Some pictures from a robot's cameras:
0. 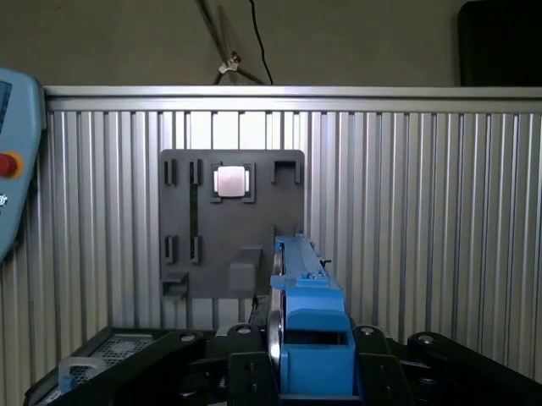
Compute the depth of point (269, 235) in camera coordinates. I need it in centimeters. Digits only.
48.2

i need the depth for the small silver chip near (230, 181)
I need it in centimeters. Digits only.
46.6

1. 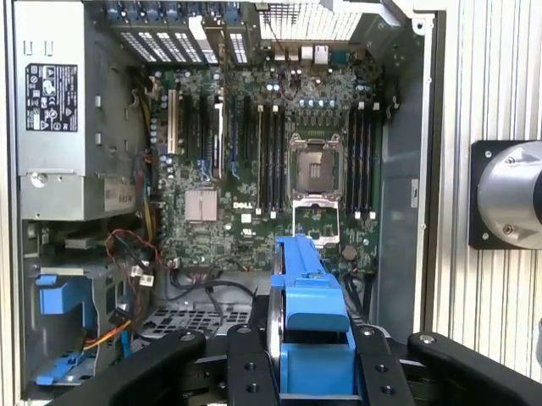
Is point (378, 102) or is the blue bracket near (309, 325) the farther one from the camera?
point (378, 102)

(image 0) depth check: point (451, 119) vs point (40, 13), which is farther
point (40, 13)

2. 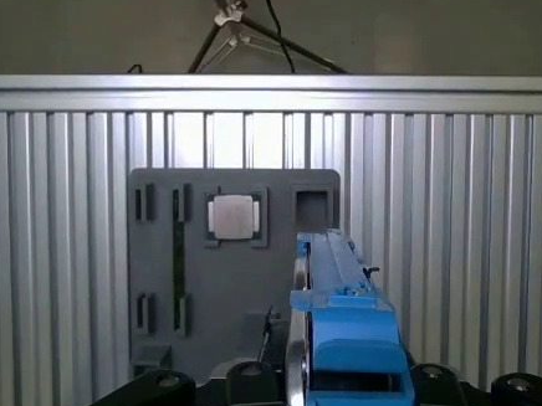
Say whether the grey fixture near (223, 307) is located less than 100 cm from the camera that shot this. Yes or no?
yes

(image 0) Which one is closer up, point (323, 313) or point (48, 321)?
point (323, 313)

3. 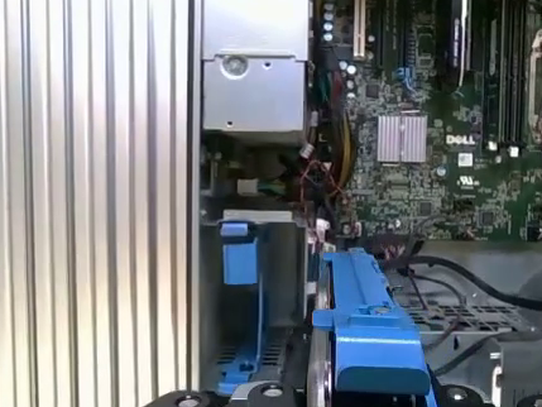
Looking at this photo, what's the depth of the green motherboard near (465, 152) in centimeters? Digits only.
45.0

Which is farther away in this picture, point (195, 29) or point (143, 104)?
point (143, 104)

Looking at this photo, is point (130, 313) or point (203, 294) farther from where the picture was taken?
point (130, 313)

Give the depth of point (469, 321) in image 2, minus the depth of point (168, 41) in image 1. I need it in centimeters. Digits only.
9.6

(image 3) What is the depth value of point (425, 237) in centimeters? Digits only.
45.8

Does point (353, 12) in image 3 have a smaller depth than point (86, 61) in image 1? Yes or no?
no

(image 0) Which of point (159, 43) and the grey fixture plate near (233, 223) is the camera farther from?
point (159, 43)

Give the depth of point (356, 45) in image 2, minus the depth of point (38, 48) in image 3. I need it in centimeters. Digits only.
75.8

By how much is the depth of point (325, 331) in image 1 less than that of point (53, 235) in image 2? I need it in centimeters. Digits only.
40.0

